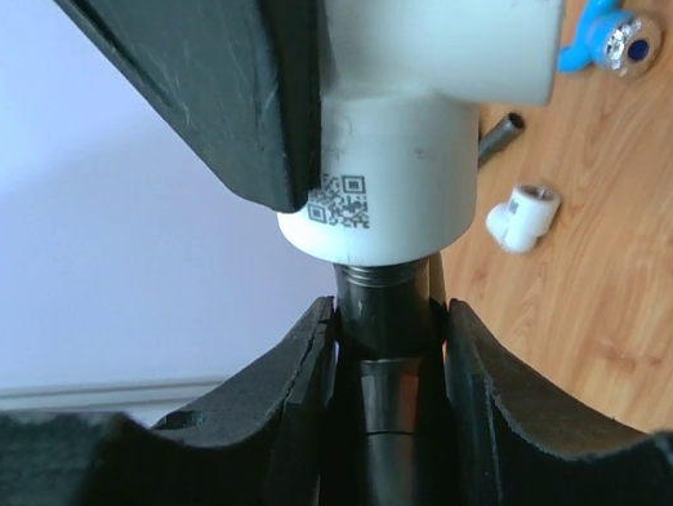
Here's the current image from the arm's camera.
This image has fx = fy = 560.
Input: Looking at this photo, what's the depth of the white elbow fitting seen at [518, 221]? [centimetres] Roughly is fine. Answer in JSON.
Output: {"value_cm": 44}
Input: Do you know how wide the white elbow fitting seen at [518, 221] is? [centimetres] Roughly is fine. Answer in JSON.
Output: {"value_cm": 4}
Input: Estimate the actual length of the white elbow fitting seen at [518, 221]. [centimetres] Roughly is fine. Answer in JSON.
Output: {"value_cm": 6}
Input: The blue-handled faucet and the QR label seen at [337, 208]: which of them is farther from the lens? Answer in JSON.
Output: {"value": "blue-handled faucet"}
